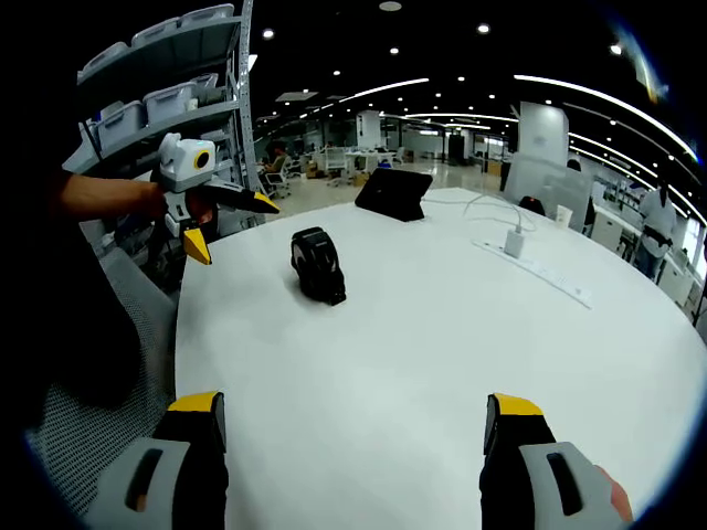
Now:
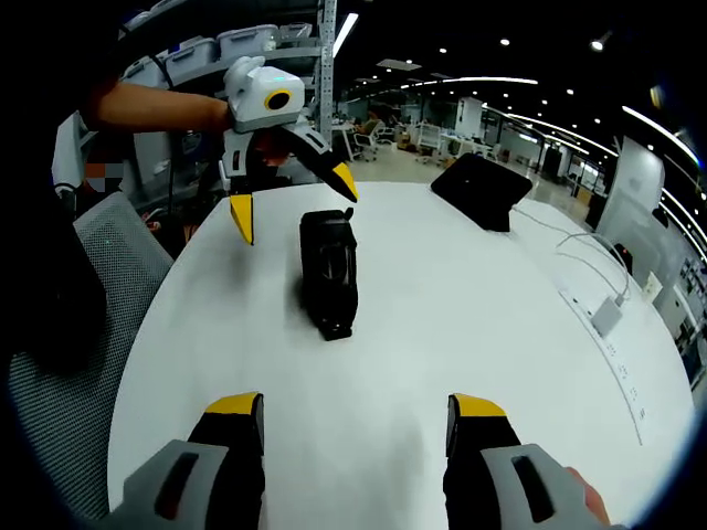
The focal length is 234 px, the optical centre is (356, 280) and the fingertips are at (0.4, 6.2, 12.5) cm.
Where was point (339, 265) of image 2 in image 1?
[330, 256]
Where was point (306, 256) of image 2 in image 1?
[303, 260]
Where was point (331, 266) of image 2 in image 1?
[324, 258]
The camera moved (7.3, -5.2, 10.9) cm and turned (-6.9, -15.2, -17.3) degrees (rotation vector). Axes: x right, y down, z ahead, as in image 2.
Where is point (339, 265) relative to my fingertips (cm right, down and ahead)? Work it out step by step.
In image 1: (330, 256)
Lens distortion: small
With the camera's turn undone = (330, 256) rotated by (6.9, 15.2, 17.3) degrees = (405, 230)
Shift in x = 405 − 339 = 66 px
Pixels from centre = 405 − 356 = 49 px
Depth = (focal length × move right − pixels from centre × move ahead) / shift = (234 × 7.3 − 49 × 10.9) / 66 = (1708.2 − 534.1) / 66 = 1174.1 / 66 = 17.8 cm
Right of the camera = (x − centre x) × depth / focal length = (339 − 356) × 17.8 / 234 = -1.3 cm
Down from the camera = (y − centre y) × depth / focal length = (265 − 280) × 17.8 / 234 = -1.1 cm
From the fingertips = (right, down, depth) − fingertips = (-1.3, -1.1, 17.8) − (0.4, 6.2, 12.5) = (-1.7, -7.3, 5.3) cm
Between the fingers? no
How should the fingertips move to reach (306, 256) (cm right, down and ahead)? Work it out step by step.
In image 1: (303, 260)
Lens distortion: small
With the camera's turn undone = (303, 260) rotated by (6.9, 15.2, 17.3) degrees = (377, 226)
Shift in x = 377 − 306 = 71 px
Pixels from centre = 377 − 356 = 21 px
Depth = (focal length × move right − pixels from centre × move ahead) / shift = (234 × 7.3 − 21 × 10.9) / 71 = (1708.2 − 228.9) / 71 = 1479.3 / 71 = 20.8 cm
Right of the camera = (x − centre x) × depth / focal length = (306 − 356) × 20.8 / 234 = -4.4 cm
Down from the camera = (y − centre y) × depth / focal length = (256 − 280) × 20.8 / 234 = -2.1 cm
From the fingertips = (right, down, depth) − fingertips = (-4.4, -2.1, 20.8) − (0.4, 6.2, 12.5) = (-4.8, -8.3, 8.3) cm
Between the fingers? no
